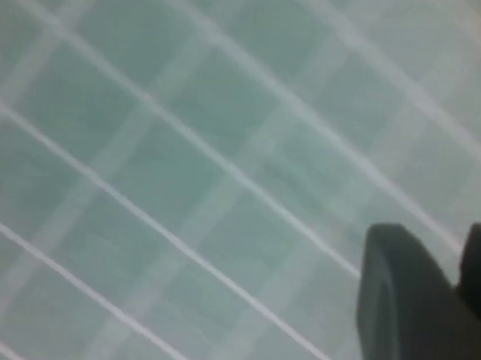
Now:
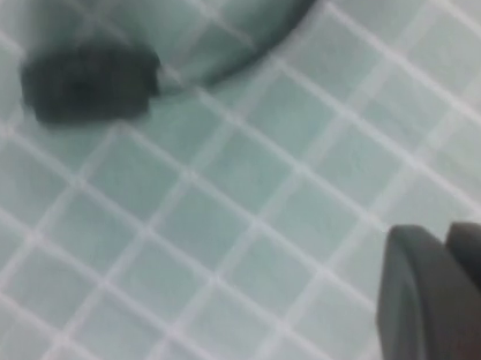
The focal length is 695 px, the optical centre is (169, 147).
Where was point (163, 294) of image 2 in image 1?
out of view
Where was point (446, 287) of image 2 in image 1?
on the gripper
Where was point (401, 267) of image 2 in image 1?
on the gripper
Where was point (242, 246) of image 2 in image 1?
out of view
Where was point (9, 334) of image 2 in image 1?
out of view
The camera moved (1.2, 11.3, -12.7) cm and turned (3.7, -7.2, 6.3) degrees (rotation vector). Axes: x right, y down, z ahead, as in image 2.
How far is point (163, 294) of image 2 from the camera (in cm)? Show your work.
Same point in image 1: out of view, so can't triangulate
Estimated depth ≈ 35.3 cm
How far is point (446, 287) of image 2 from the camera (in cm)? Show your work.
Same point in image 1: it moves with the camera, so can't triangulate
Estimated depth ≈ 9.0 cm
